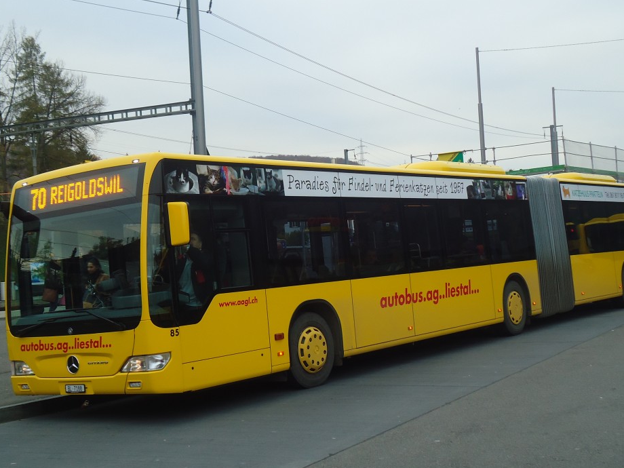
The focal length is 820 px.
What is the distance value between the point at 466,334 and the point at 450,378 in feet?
19.8

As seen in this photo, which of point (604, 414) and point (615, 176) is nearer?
point (604, 414)

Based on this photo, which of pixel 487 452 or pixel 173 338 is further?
pixel 173 338

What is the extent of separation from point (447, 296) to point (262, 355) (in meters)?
4.69

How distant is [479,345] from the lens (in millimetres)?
14811

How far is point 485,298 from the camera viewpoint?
1484 cm

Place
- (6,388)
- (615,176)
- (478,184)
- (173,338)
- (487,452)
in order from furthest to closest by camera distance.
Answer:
(615,176), (478,184), (6,388), (173,338), (487,452)

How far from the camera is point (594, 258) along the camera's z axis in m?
19.1

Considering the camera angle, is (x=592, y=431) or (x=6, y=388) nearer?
(x=592, y=431)

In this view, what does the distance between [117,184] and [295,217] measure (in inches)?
103

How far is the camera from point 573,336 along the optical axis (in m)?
15.0

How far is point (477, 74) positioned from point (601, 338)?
82.9 ft

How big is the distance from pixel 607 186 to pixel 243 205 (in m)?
13.0

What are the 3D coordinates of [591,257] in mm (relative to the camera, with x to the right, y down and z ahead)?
(6559, 549, 18952)

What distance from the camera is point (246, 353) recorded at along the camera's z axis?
32.4 ft

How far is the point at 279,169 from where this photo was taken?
36.2 feet

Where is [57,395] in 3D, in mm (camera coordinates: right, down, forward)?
(-3361, 2142, 10938)

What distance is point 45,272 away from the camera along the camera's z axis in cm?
975

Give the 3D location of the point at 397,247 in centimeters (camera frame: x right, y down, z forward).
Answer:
(134, 21, 1282)

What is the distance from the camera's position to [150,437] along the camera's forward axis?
28.3ft

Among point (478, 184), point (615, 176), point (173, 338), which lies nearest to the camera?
point (173, 338)

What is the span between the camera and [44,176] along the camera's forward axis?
10.2 metres

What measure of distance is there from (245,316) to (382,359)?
4.68 metres
